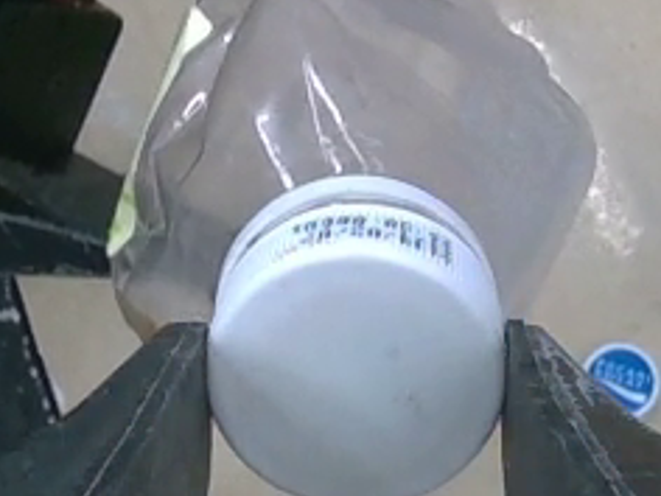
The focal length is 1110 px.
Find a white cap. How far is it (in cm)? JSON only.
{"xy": [357, 326], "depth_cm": 13.5}
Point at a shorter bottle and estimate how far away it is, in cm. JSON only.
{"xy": [281, 163], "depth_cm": 18.3}
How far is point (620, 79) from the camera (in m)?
0.46
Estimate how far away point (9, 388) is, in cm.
46.7
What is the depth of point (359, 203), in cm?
14.3
